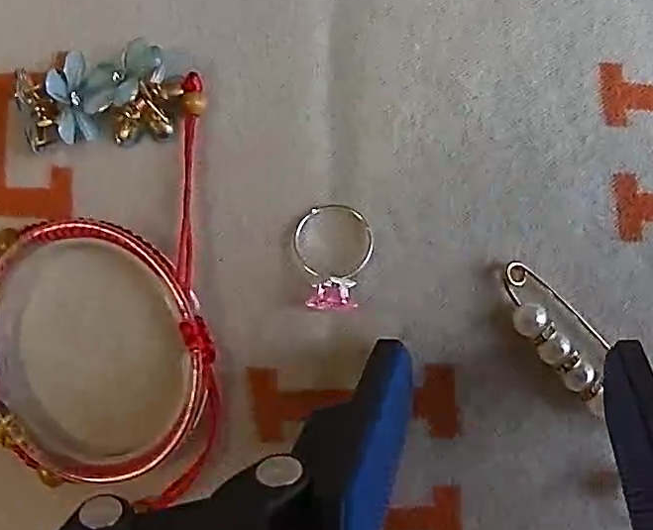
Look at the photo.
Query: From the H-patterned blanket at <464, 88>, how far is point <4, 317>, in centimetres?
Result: 12.3 centimetres
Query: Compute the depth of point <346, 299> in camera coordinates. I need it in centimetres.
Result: 13.2 centimetres
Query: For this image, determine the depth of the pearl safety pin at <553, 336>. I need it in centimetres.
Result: 13.0 centimetres
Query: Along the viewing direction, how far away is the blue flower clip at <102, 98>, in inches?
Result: 4.9 inches
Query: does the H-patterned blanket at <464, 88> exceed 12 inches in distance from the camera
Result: No
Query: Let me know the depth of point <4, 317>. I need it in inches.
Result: 5.3 inches
